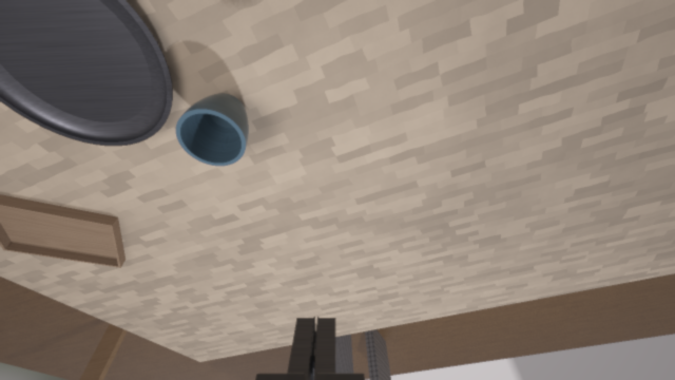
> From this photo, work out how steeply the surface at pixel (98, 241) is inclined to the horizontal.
0 degrees.
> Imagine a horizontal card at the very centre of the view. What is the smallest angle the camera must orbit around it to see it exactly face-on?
43 degrees.
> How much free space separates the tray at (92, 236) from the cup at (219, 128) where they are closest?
0.176 metres.
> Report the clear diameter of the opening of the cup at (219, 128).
0.042 metres.
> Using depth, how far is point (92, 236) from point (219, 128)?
0.239 metres.
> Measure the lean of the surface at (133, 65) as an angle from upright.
90 degrees.
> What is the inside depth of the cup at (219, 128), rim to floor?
0.041 metres.
